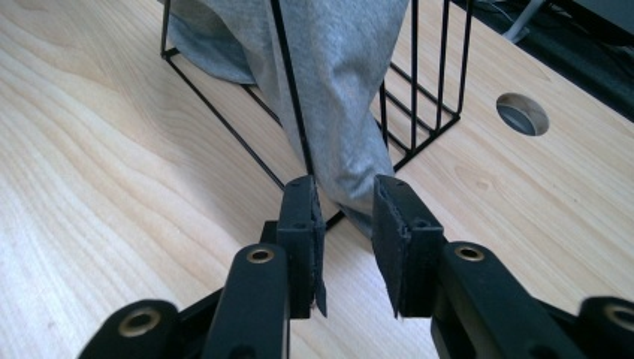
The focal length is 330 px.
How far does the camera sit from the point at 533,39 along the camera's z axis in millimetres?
1499

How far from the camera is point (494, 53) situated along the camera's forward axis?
12.98 inches

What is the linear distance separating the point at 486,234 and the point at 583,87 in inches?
63.42

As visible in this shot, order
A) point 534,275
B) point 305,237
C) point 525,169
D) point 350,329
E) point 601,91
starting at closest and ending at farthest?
point 305,237 → point 350,329 → point 534,275 → point 525,169 → point 601,91

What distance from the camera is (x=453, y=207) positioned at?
233mm

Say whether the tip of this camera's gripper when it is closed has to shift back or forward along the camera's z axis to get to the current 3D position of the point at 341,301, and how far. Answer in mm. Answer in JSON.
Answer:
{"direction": "forward", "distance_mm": 78}

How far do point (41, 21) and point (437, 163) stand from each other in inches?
13.21

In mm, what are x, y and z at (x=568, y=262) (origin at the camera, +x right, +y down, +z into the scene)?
(176, 58, 224)

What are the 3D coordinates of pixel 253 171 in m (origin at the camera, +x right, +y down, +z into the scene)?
(-0.043, -0.005, 0.223)

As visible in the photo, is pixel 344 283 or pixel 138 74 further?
pixel 138 74

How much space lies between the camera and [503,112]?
0.30 meters

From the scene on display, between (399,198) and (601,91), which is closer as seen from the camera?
(399,198)

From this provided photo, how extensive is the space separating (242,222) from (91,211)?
9.0 centimetres

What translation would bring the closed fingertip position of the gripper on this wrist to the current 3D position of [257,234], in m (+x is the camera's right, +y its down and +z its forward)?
(-0.045, 0.028, 0.090)

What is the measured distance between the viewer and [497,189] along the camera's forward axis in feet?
0.81

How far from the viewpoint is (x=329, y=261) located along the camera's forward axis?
0.20 meters

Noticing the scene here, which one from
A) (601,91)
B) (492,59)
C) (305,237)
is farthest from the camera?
(601,91)

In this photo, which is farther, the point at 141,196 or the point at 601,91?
the point at 601,91

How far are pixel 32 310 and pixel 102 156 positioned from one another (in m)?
0.10

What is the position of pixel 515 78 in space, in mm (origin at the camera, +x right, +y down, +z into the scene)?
(194, -98, 315)

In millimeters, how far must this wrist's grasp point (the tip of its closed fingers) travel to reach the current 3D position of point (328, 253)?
99

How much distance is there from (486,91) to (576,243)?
14.6 cm

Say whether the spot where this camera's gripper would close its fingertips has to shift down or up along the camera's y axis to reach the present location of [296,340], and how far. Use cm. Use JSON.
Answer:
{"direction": "down", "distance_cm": 8.1}

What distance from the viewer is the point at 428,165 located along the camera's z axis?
24.8 cm

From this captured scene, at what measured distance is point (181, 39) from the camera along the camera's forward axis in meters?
0.26

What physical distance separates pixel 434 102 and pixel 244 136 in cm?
16.4

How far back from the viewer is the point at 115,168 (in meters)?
0.21
